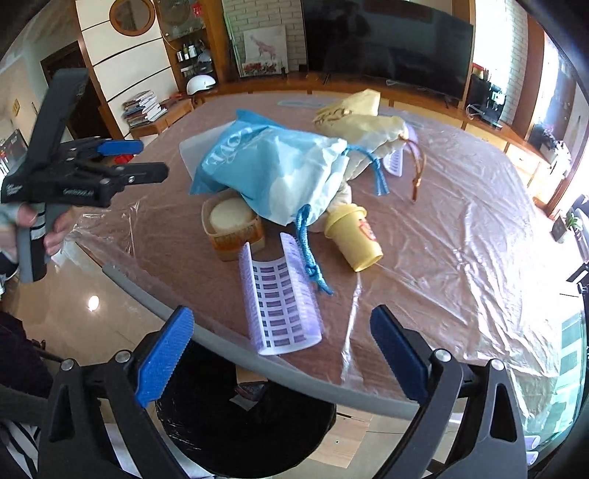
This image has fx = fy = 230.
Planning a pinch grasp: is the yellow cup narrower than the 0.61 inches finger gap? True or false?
False.
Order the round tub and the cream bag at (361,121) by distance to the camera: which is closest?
The round tub.
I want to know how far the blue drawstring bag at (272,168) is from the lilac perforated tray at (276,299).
3.5 inches.
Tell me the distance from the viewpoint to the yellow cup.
6.0 inches.
